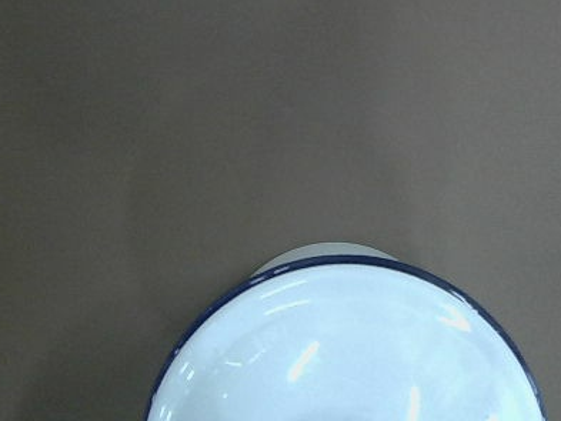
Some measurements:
The camera sees point [264, 122] at a depth of 27.8 centimeters.
The straight-line distance between point [490, 333] and point [513, 211] is 11.1 centimeters.
The distance from the camera to point [490, 333] comes out to 17.7 centimeters.
A straight line from point [160, 193] to point [183, 306] would be 4.8 centimeters long.
The distance from point [481, 167] to point [264, 122] is 9.4 centimeters.
Point [536, 213] lies at roughly 27.4 centimeters from the camera.
The distance from the camera to point [183, 306] comes out to 28.5 centimeters.
Point [513, 211] appears at a camera distance of 27.5 centimeters.
